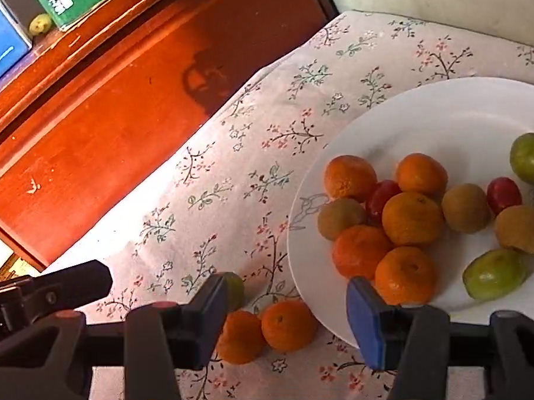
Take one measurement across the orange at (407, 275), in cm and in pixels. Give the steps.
Real span ≈ 3.1 cm
Edges: (375, 275), (437, 275)
Apparent span = 437 − 375 = 62 px
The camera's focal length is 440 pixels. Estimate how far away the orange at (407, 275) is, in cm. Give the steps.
Distance = focal length × real span ÷ apparent span = 440 × 3.1 ÷ 62 = 22.0 cm
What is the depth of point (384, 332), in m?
0.093
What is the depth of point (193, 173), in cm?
40.8
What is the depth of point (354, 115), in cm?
35.0
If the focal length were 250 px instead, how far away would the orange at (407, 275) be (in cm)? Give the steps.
Distance = focal length × real span ÷ apparent span = 250 × 3.1 ÷ 62 = 12.5 cm
